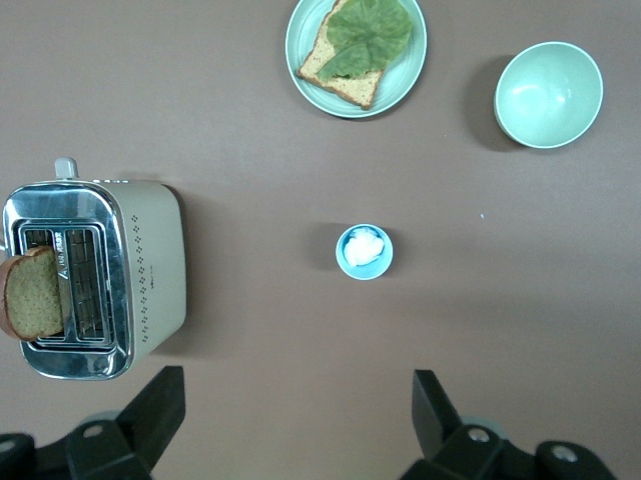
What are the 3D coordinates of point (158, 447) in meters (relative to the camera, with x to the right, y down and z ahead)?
(-0.055, 0.068, 0.129)

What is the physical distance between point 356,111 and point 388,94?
0.05 metres

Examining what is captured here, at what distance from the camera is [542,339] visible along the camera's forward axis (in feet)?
1.99

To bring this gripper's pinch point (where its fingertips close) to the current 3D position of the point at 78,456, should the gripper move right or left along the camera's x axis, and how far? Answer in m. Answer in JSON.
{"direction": "left", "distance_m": 0.049}

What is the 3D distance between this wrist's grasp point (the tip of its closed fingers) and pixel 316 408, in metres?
0.54

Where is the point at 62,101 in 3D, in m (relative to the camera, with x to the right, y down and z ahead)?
(-0.416, -0.228, 0.613)

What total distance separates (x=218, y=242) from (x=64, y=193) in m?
0.23

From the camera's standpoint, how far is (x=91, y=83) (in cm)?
60.5

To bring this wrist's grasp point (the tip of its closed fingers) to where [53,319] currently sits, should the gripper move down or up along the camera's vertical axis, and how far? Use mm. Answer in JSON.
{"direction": "down", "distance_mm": 31}

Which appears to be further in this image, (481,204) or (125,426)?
(481,204)

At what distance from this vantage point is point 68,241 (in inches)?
18.30

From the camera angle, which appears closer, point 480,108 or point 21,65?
point 480,108

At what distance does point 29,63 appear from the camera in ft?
1.99

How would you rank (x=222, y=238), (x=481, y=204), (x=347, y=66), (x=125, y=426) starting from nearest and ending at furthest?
(x=125, y=426) < (x=347, y=66) < (x=481, y=204) < (x=222, y=238)

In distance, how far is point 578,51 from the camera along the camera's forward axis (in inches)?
19.86

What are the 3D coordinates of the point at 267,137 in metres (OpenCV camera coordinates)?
(-0.085, -0.164, 0.595)

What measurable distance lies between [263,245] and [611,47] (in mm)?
573

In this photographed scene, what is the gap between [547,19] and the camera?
537 mm

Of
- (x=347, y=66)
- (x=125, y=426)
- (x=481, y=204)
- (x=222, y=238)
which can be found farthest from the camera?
(x=222, y=238)

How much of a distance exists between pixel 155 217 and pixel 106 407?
15.64 inches

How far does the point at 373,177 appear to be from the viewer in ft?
1.94

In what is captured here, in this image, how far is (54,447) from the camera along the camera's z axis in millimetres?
105

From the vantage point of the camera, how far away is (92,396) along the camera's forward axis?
68.9 centimetres

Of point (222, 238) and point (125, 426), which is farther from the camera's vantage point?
point (222, 238)

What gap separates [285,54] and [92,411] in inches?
27.45

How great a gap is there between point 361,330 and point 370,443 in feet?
0.67

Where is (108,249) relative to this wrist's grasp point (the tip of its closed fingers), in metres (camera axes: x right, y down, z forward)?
(-0.246, -0.056, 0.296)
